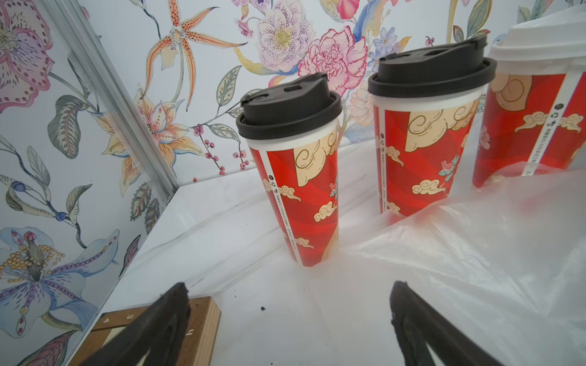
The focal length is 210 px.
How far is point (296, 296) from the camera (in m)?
0.214
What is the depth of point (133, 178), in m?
0.456
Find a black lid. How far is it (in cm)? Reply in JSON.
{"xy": [287, 109], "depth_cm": 14.2}
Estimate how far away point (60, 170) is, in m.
0.319
